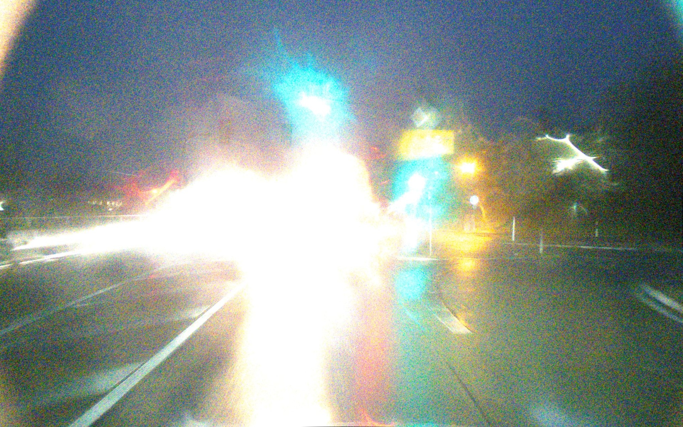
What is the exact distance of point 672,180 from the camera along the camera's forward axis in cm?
4146

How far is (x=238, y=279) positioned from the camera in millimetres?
12624

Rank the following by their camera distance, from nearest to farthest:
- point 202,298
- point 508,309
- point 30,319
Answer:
point 30,319, point 508,309, point 202,298

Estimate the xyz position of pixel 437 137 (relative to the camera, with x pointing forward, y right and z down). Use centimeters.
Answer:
(2286, 361, -275)

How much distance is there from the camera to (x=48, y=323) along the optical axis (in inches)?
300

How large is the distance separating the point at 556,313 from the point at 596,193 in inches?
1470

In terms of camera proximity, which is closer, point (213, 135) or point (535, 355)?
point (535, 355)

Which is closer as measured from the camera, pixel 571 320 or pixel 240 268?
pixel 571 320

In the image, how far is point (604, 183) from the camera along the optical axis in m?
43.6

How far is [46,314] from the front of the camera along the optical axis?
8.09 m

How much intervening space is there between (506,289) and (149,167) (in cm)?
3879

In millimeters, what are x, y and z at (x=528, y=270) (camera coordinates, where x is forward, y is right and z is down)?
(15205, 4803, 1540)

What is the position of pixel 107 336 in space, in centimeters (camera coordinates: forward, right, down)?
(698, -291, 147)

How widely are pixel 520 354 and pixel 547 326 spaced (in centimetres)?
175

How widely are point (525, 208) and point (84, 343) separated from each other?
43.8m

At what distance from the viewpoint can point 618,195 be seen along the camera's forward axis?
41.8 metres

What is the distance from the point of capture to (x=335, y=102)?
23.0m

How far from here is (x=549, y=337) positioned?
7277mm

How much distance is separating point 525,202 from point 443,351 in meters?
43.9

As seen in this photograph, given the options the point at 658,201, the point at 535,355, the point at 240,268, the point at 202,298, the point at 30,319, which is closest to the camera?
the point at 535,355

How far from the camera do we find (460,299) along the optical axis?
10089 millimetres

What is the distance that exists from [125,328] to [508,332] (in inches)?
194

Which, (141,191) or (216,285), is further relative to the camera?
(141,191)
